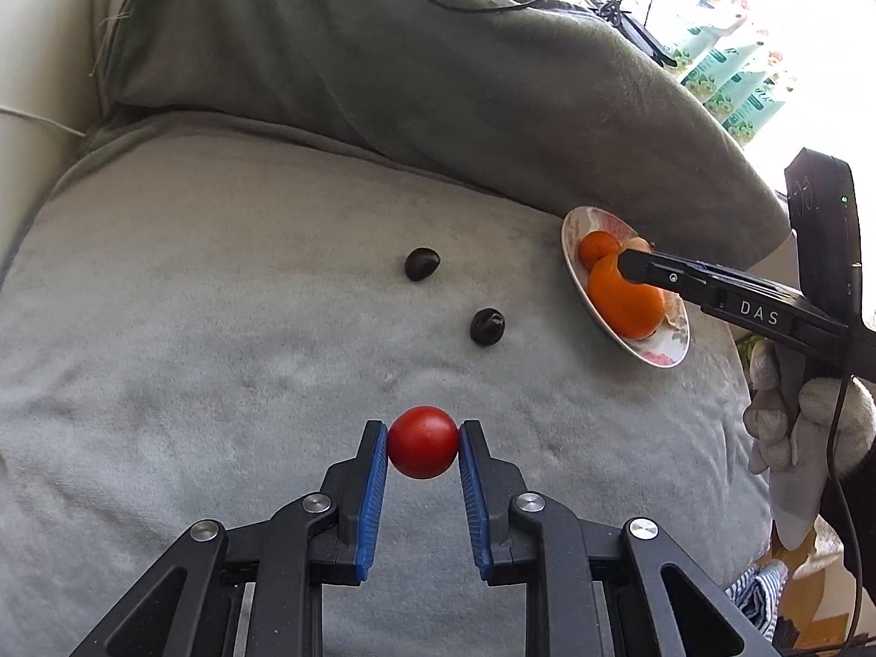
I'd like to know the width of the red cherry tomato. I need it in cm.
2.3 cm.
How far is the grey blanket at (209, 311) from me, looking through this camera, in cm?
19.3 cm.
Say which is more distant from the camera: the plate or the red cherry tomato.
The plate.
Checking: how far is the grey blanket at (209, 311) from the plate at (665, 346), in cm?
37.4 cm.
